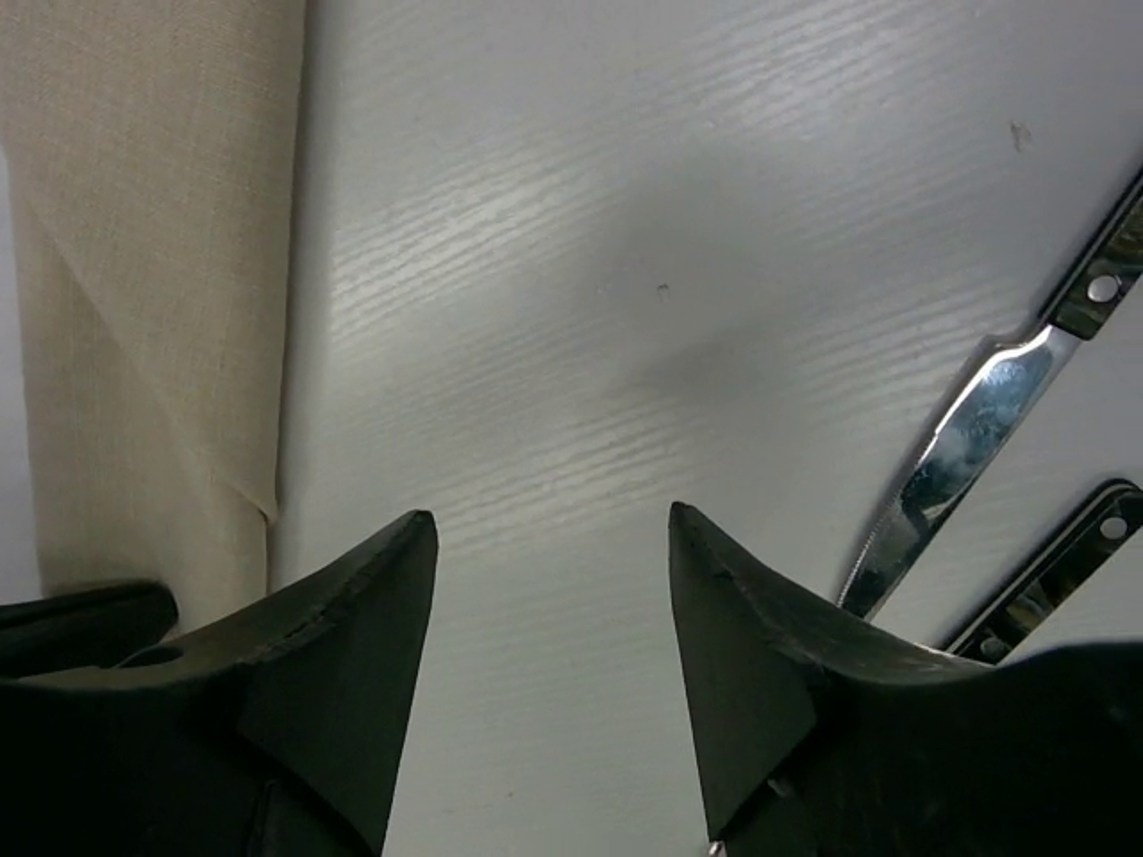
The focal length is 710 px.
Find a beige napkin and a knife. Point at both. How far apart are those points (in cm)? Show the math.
Beige napkin: at (149, 115), depth ~ 18.9 cm
Knife: at (1009, 374), depth ~ 18.4 cm
Difference across the image ~ 24.0 cm
Depth difference = 18.9 - 18.4 = 0.5 cm
Total distance = sqrt(difference across the image**2 + depth difference**2) = sqrt(24.0**2 + 0.5**2) = 24.0 cm
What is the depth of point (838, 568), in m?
0.214
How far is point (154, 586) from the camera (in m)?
0.250
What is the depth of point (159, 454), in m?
0.231
